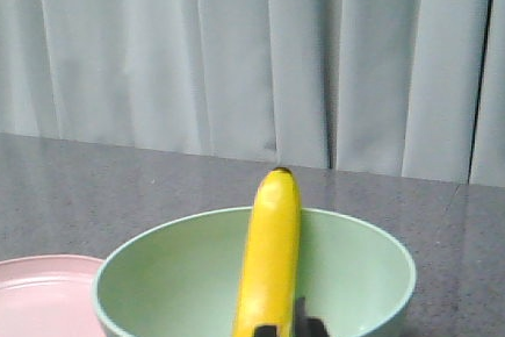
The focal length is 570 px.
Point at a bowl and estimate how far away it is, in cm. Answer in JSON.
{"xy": [165, 287], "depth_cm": 42.3}
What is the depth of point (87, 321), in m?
0.474
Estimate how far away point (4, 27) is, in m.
1.013
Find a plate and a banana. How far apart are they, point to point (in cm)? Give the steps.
Plate: pixel (8, 328), depth ≈ 47.3 cm
Banana: pixel (274, 228), depth ≈ 40.8 cm
Offset across the image ≈ 23.4 cm
Depth offset = 47.3 - 40.8 = 6.5 cm
Distance = √(offset across the image² + depth offset²) = √(23.4² + 6.5²) = 24.3 cm
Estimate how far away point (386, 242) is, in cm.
39.4
